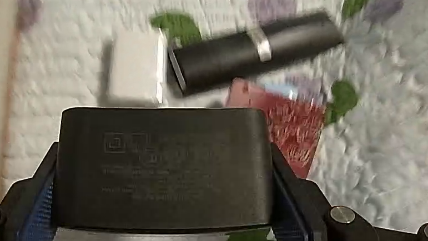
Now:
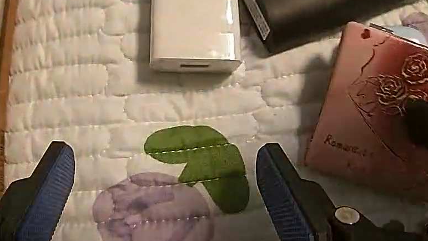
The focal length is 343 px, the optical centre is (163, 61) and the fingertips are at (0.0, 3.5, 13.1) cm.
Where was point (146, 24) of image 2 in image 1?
[105, 74]
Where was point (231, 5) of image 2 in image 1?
[161, 67]
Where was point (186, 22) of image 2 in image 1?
[131, 76]
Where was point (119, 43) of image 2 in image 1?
[87, 85]
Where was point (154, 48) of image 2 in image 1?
[110, 91]
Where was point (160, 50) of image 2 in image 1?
[114, 93]
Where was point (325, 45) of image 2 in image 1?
[223, 93]
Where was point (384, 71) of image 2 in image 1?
[257, 113]
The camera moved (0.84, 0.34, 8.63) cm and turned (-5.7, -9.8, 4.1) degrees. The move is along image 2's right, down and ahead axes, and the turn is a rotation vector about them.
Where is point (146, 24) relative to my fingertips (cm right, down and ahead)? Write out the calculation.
Same point in image 1: (105, 74)
Lens distortion: small
Corrected for the turn = (105, 74) rotated by (5.7, 9.8, -4.1) degrees = (164, 42)
Disparity in x = 164 − 146 = 18 px
Pixels from centre = 164 − 163 = 1 px
Depth = (focal length × move right − pixels from centre × move ahead) / disparity = (343 × 0.84 − 1 × 8.63) / 18 = (288.12 − 8.63) / 18 = 279.49 / 18 = 15.5 cm
Right of the camera = (x − centre x) × depth / focal length = (146 − 163) × 15.5 / 343 = -0.8 cm
Down from the camera = (y − centre y) × depth / focal length = (24 − 61) × 15.5 / 343 = -1.7 cm
Offset = (right, down, depth) − fingertips = (-0.8, -1.7, 15.5) − (0.0, 3.5, 13.1) = (-0.8, -5.2, 2.4) cm
Would closing now pinch that exact spot? no
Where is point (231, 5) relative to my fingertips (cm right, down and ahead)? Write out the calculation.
Same point in image 1: (161, 67)
Lens distortion: small
Corrected for the turn = (161, 67) rotated by (5.7, 9.8, -4.1) degrees = (219, 31)
Disparity in y = 31 − 5 = 26 px
Pixels from centre = 31 − 61 = -30 px
Depth = (focal length × move down − pixels from centre × move ahead) / disparity = (343 × 0.34 − (-30) × 8.63) / 26 = (116.62 − (-258.9)) / 26 = 375.52 / 26 = 14.4 cm
Right of the camera = (x − centre x) × depth / focal length = (231 − 163) × 14.4 / 343 = 2.9 cm
Down from the camera = (y − centre y) × depth / focal length = (5 − 61) × 14.4 / 343 = -2.4 cm
Offset = (right, down, depth) − fingertips = (2.9, -2.4, 14.4) − (0.0, 3.5, 13.1) = (2.9, -5.9, 1.3) cm
Would closing now pinch that exact spot? no
